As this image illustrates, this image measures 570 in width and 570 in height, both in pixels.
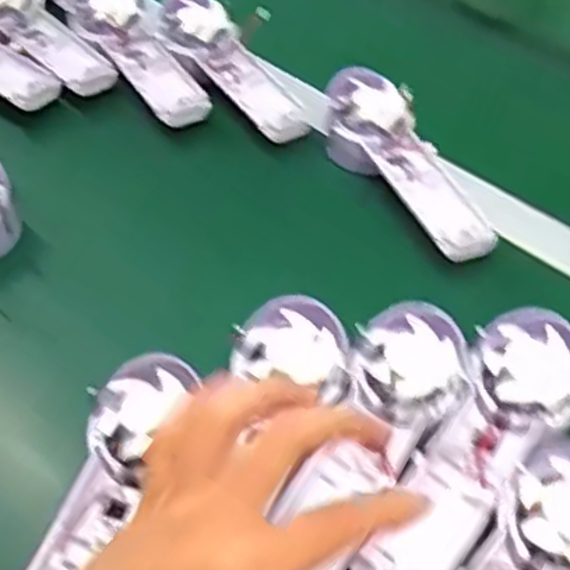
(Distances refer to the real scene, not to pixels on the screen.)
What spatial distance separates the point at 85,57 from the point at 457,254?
1.188 ft

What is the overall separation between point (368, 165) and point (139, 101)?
0.195m

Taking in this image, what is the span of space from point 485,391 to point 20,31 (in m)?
0.505

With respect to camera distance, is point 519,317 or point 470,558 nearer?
point 470,558

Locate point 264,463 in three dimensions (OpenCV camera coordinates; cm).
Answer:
(-0.8, 6.7, 31.8)

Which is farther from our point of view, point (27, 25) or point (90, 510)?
point (27, 25)

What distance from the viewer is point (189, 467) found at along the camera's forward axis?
331 mm

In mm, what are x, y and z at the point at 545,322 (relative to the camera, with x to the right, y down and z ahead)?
(146, 21, 463)

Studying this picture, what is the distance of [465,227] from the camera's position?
1.772 feet

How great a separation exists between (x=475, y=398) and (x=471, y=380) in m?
0.011

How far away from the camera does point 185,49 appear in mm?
682

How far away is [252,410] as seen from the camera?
1.111 feet

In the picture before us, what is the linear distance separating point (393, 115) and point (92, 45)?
0.273m

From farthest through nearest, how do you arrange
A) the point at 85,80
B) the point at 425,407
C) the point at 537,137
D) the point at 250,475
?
the point at 537,137 → the point at 85,80 → the point at 425,407 → the point at 250,475

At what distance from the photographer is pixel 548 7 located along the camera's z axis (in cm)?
105.5

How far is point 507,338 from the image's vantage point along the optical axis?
18.18 inches

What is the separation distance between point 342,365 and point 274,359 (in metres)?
0.038

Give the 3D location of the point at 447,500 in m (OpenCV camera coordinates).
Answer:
(0.084, 0.111, 0.431)

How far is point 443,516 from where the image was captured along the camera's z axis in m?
0.427

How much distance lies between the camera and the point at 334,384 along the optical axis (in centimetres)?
45.7

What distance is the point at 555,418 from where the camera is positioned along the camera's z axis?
45.0cm

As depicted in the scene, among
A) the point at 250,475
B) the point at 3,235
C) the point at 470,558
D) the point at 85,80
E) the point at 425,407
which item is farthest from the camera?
the point at 85,80

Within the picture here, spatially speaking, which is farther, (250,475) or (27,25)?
(27,25)
